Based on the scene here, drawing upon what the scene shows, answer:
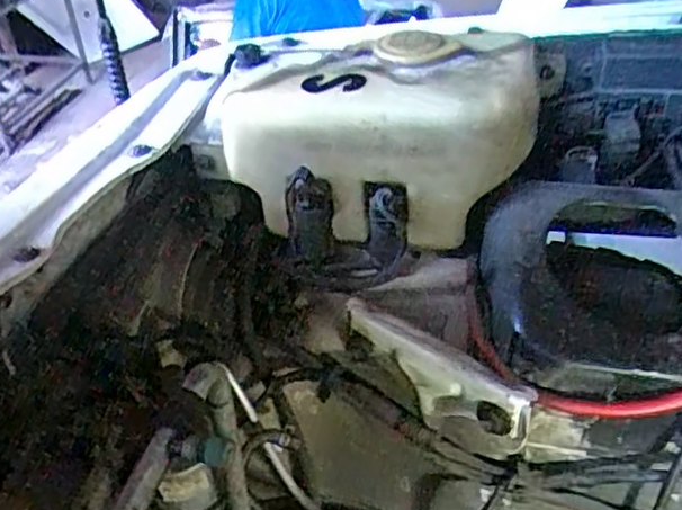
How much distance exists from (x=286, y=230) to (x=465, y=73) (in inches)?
7.81

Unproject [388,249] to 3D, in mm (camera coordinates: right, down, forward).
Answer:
(39, -5, 584)

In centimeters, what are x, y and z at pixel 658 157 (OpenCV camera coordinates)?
(25.8, -7.9, 58.4)

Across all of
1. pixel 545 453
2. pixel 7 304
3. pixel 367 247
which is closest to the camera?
pixel 7 304

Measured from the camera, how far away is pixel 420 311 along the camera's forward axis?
0.585 meters

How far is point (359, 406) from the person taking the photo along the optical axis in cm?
60.0

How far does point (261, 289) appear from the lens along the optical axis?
0.632 m

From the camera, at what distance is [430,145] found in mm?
523

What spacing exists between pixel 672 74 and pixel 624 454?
0.280 m

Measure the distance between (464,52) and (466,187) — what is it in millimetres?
103

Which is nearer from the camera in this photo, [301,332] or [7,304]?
[7,304]

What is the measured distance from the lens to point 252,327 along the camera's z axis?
639 millimetres

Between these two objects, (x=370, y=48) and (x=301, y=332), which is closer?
(x=370, y=48)

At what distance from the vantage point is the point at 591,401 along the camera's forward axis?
48.8 cm

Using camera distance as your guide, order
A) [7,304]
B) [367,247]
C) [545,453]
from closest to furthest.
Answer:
[7,304]
[545,453]
[367,247]

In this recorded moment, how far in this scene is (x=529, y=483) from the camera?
20.77 inches

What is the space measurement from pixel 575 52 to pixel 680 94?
0.084 meters

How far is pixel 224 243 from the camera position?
63.4cm

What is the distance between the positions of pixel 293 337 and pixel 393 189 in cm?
16.7

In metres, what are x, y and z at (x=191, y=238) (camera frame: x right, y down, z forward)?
(-0.132, -0.015, 0.638)

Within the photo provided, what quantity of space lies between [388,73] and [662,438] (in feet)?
1.068

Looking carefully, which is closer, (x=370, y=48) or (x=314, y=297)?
(x=370, y=48)

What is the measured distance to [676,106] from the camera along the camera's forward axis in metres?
0.559
